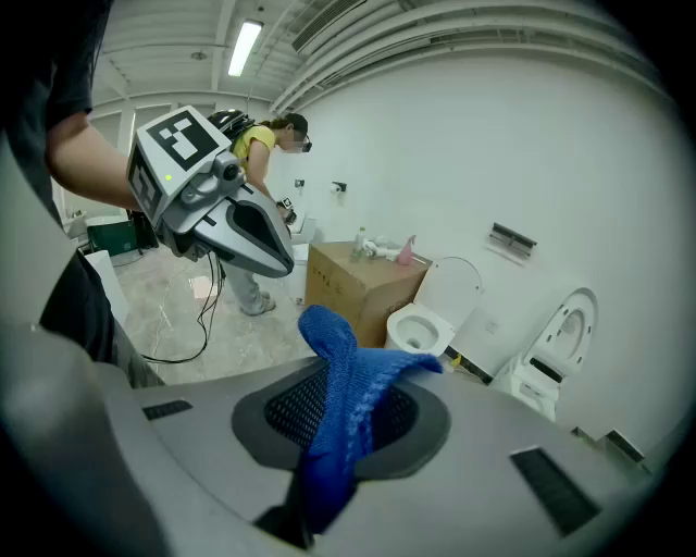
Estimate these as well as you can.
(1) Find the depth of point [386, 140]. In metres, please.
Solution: Approximately 1.3 meters.
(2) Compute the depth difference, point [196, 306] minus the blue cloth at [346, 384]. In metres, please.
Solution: Approximately 1.0 meters.
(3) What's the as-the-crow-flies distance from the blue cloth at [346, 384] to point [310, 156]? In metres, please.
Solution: Approximately 3.1 meters.
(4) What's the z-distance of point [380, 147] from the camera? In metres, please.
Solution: Approximately 1.4 meters.
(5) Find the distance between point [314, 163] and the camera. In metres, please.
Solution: Approximately 2.2 meters.
